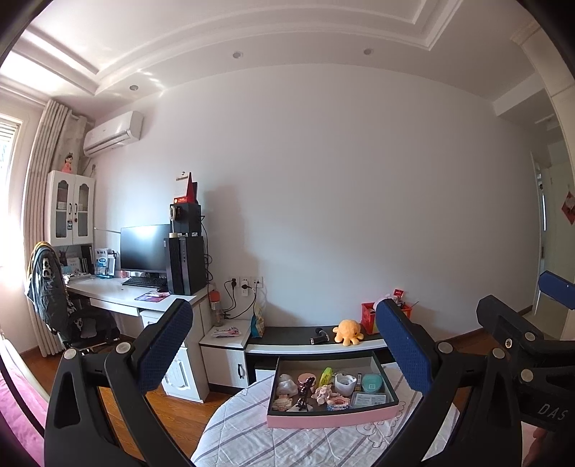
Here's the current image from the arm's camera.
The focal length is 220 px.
* **sensor-to-pixel column 331, row 125 distance (feet):** 5.1
* **sensor-to-pixel column 462, row 267 distance (feet):** 4.8
* **sensor-to-pixel column 206, row 157 distance (feet):** 5.3
* **sensor-to-pixel column 447, row 209 distance (feet):** 4.9
* **sensor-to-pixel column 129, row 249 distance (feet):** 4.9
* **sensor-to-pixel column 429, row 214 distance (feet):** 4.9
* **depth to pixel column 282, row 240 (feet):** 5.2
* **pixel column 462, row 267 distance from pixel column 429, row 214 (feet):** 2.0
